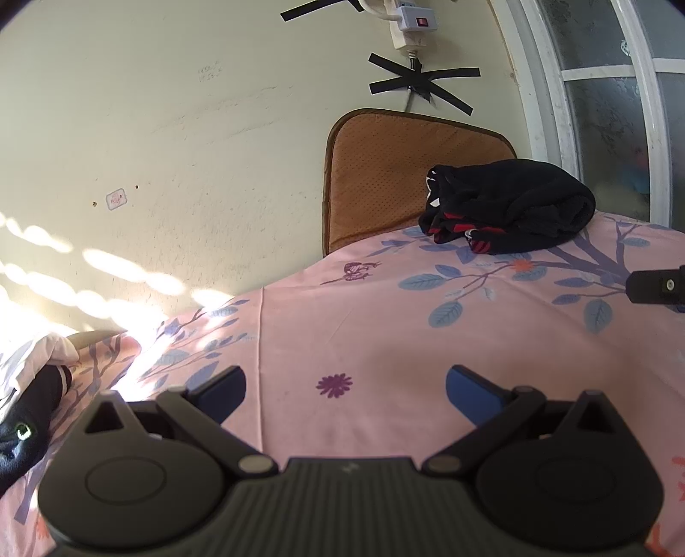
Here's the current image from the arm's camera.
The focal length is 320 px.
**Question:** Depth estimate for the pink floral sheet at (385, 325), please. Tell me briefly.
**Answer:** Roughly 24.8 cm.

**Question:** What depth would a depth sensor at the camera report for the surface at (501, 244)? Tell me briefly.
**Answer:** 26.4 cm.

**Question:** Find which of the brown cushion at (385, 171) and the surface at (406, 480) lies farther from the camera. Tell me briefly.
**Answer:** The brown cushion at (385, 171), I'd say.

